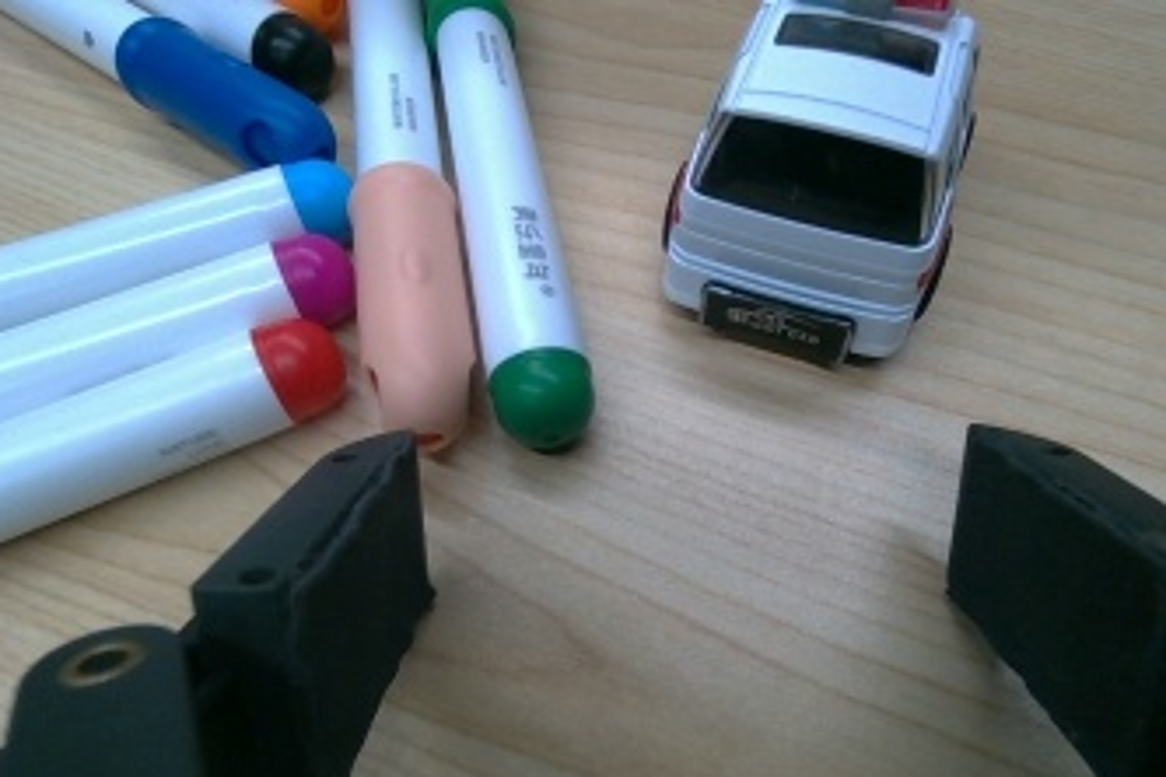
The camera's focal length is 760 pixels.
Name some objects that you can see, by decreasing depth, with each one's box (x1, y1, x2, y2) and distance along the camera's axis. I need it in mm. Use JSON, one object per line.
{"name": "green marker", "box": [427, 0, 595, 452], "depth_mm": 107}
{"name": "white toy car", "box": [662, 0, 980, 364], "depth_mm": 107}
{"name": "orange marker", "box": [350, 0, 476, 452], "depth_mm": 105}

